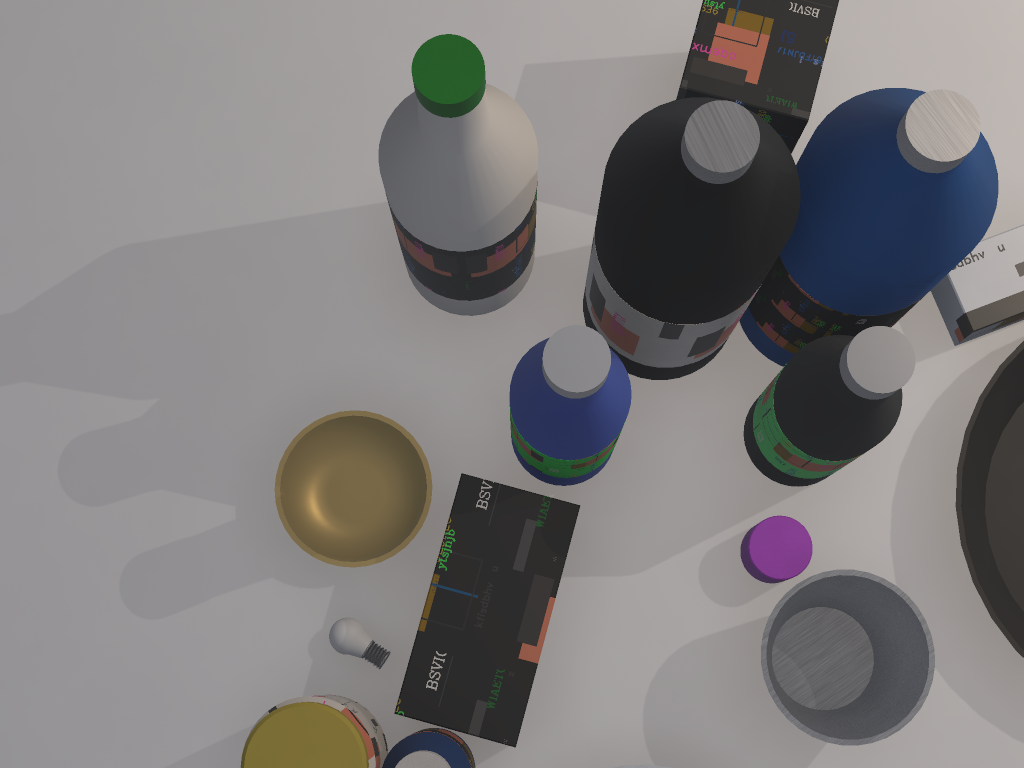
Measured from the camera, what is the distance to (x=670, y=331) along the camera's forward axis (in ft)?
2.751

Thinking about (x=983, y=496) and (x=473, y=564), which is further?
(x=983, y=496)

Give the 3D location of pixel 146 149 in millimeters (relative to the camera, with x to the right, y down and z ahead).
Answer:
(-215, -138, 998)

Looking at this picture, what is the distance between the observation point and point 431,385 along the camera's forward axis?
974mm

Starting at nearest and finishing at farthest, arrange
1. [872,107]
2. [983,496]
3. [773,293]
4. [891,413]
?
[872,107], [891,413], [773,293], [983,496]

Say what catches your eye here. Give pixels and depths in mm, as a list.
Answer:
- bowl (353, 488): 960 mm
- bulb (356, 642): 931 mm

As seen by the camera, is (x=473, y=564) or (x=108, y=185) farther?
(x=108, y=185)

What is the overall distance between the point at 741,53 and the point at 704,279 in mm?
188

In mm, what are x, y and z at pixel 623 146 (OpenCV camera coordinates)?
(49, -105, 747)

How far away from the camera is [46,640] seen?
95.0 centimetres

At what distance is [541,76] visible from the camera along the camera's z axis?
100.5 centimetres

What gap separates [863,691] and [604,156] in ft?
1.115

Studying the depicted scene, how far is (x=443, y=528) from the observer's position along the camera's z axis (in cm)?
96.0

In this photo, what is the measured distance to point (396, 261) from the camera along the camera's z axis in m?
0.986

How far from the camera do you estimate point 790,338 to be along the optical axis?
910 millimetres

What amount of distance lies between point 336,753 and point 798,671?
0.885ft

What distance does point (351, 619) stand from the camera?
937 millimetres

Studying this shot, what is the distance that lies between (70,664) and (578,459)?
0.320m
